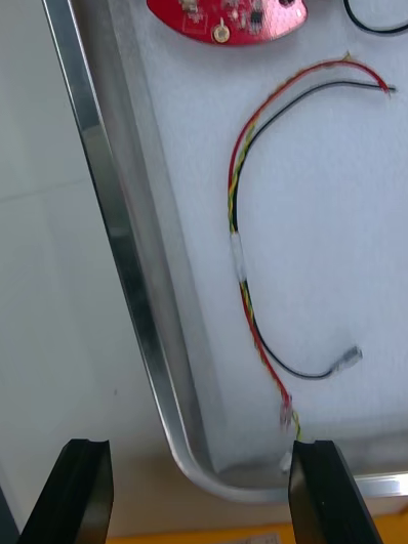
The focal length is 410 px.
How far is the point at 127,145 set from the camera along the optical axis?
0.593 ft

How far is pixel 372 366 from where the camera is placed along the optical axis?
206 millimetres

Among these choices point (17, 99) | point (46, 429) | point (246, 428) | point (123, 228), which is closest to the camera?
point (123, 228)

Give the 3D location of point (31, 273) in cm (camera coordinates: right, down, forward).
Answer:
(-9.6, 0.0, 22.5)

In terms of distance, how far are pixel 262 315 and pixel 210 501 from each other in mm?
133

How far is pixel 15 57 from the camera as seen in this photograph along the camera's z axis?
0.626 ft

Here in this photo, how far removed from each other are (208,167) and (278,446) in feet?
0.495

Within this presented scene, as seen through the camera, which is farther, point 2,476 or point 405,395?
point 2,476

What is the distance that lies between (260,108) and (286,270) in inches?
3.04

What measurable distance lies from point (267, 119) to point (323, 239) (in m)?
0.062

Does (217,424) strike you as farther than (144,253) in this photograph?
Yes

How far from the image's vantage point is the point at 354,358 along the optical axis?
20.6cm

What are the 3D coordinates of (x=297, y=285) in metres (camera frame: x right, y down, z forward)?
(0.046, 0.006, 0.200)

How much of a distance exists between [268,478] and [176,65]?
0.208 meters

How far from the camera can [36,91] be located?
195 mm

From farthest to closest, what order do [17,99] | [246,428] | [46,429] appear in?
[46,429]
[246,428]
[17,99]

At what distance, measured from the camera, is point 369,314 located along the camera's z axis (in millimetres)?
199

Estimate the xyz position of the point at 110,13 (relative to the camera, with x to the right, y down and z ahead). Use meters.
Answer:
(-0.042, -0.116, 0.175)

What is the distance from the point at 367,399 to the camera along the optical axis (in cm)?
21.1

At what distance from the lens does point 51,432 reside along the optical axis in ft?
0.835

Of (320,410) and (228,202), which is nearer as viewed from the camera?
(228,202)

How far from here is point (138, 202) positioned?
18.7cm
